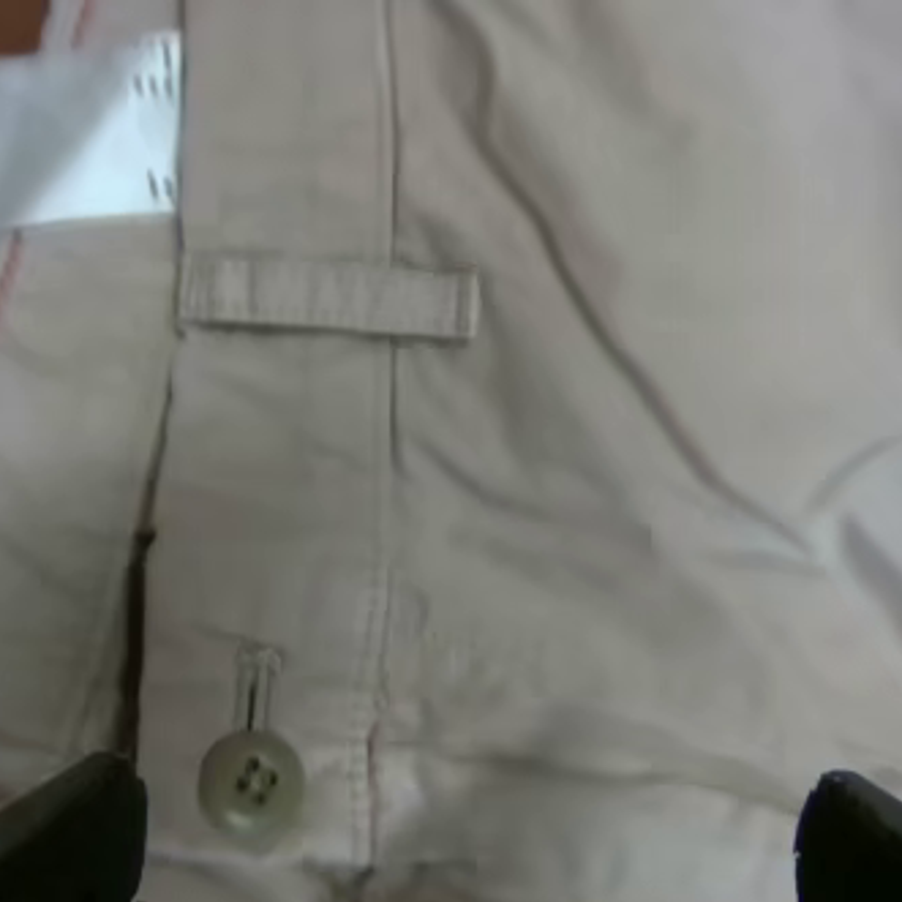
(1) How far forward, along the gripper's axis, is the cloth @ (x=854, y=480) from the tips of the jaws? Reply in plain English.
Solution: To be level with the cloth @ (x=854, y=480), the gripper must still advance 12.6cm.
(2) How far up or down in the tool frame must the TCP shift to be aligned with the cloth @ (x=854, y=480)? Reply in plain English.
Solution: The up/down offset of the cloth @ (x=854, y=480) from the tool axis, in the end effector's frame, is 2.1cm down.
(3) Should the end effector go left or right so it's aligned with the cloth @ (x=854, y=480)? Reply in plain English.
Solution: With the gripper as reference, the cloth @ (x=854, y=480) sits to the right.
